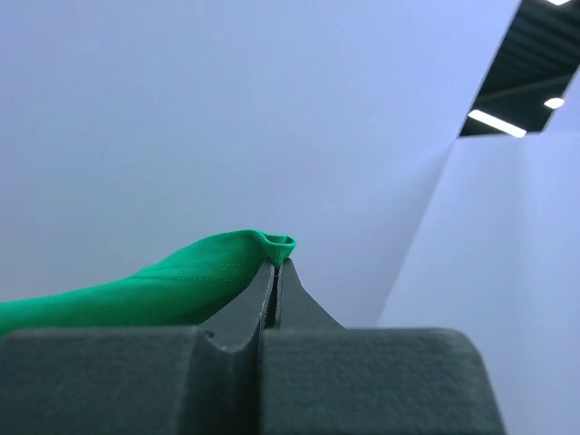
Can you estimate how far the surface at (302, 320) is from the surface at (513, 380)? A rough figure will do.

About 54 centimeters

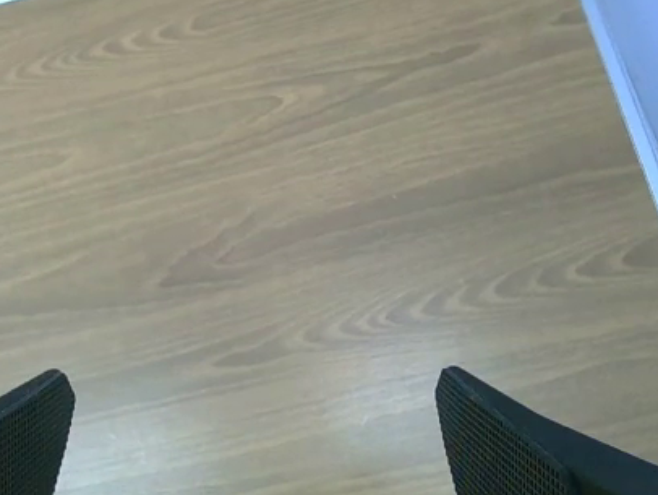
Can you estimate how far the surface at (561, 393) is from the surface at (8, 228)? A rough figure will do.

About 37 centimeters

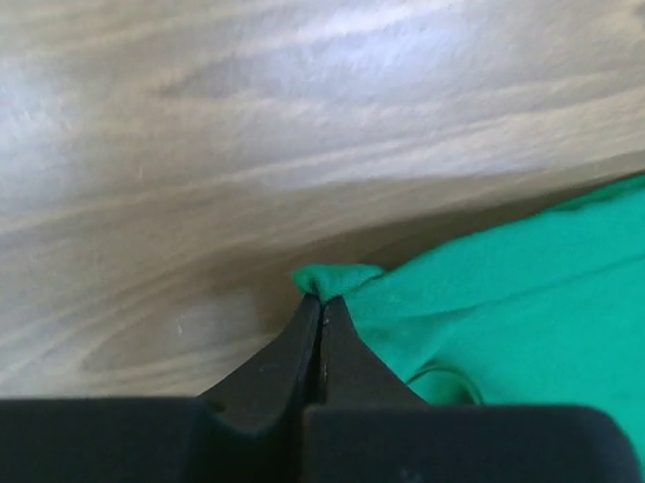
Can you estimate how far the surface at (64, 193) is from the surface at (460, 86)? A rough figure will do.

About 14 centimeters

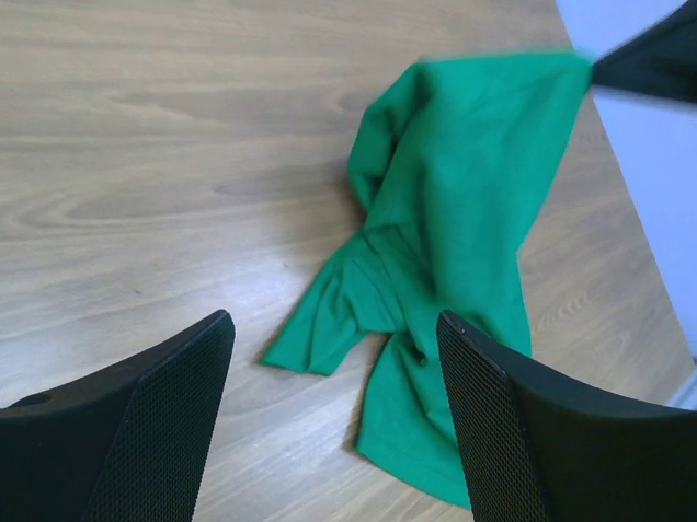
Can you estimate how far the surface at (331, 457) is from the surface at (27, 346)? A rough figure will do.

About 21 centimeters

